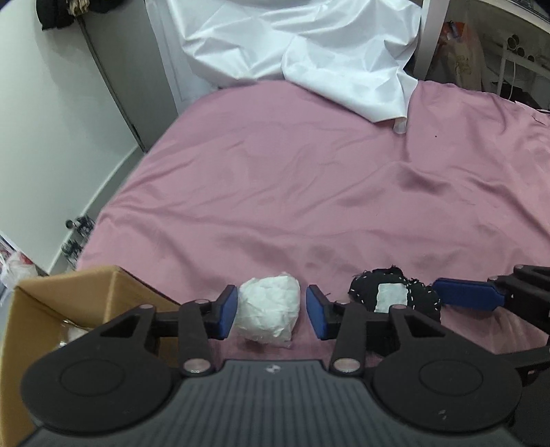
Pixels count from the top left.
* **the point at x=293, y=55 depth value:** 41.8 centimetres
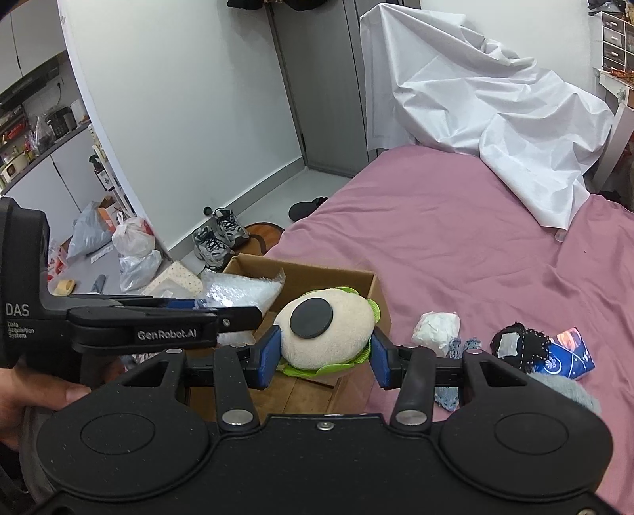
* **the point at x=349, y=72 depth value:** 110.4 centimetres
